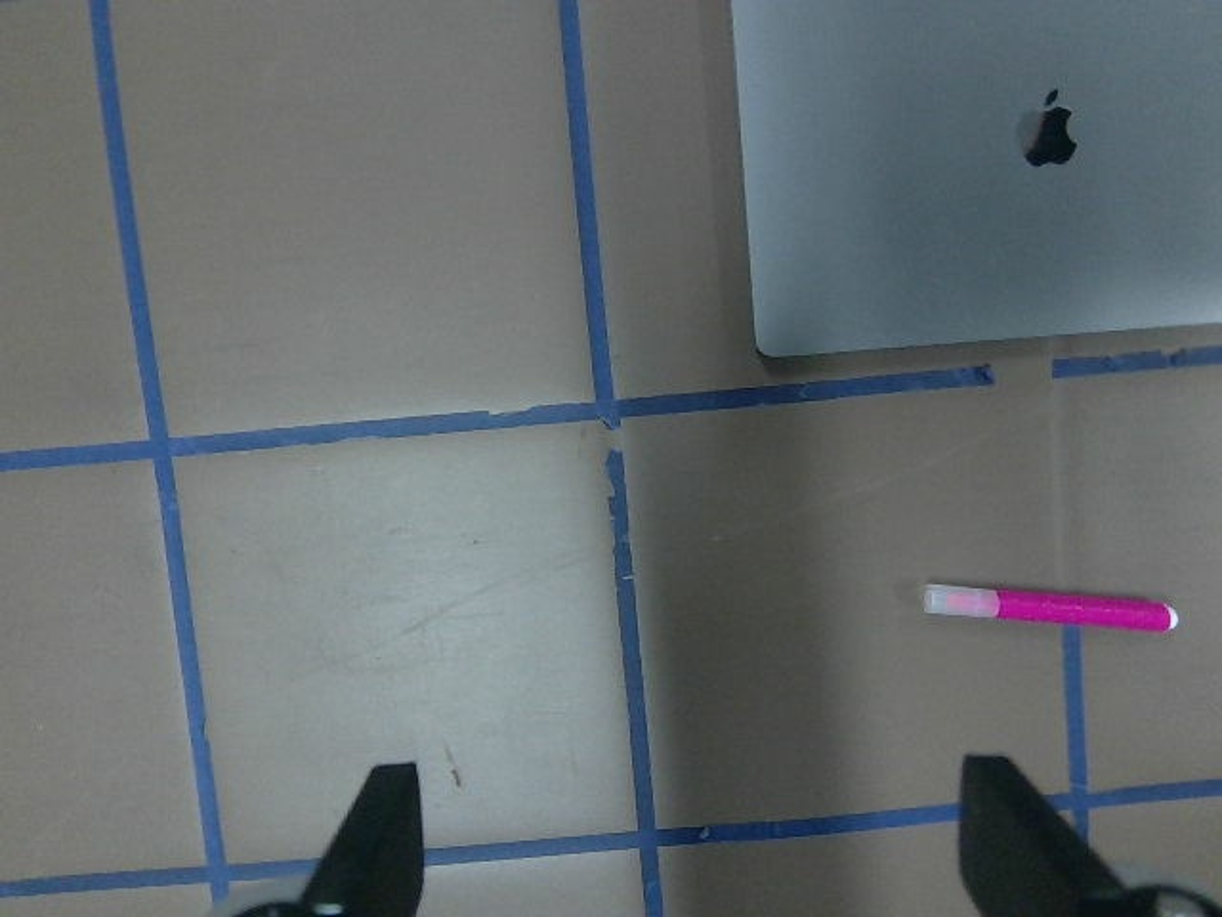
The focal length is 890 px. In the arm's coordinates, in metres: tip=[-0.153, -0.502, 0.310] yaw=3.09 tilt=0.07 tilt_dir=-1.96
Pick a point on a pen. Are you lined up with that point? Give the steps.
Pen: at (1051, 606)
Spot straight below the gripper: (631, 538)
Error right in the picture ≈ 0.225 m
Error up in the picture ≈ -0.041 m
Picture right, in the arm's axes = (cos(yaw), sin(yaw)) = (cos(3.09), sin(3.09)) = (-0.999, 0.052)
Picture up, in the arm's axes = (-sin(yaw), cos(yaw)) = (-0.052, -0.999)
Move = error right × picture right + error up × picture up = 0.225 × (-0.999, 0.052) + (-0.041) × (-0.052, -0.999) = (-0.223, 0.053) m
Target = tip + move = (-0.153, -0.502) + (-0.223, 0.053) = (-0.376, -0.449) m
Length of the move = √((-0.223)² + 0.053²) = 0.229 m
Lined up (within 0.02 m)? 0.229 ≥ 0.02, so no
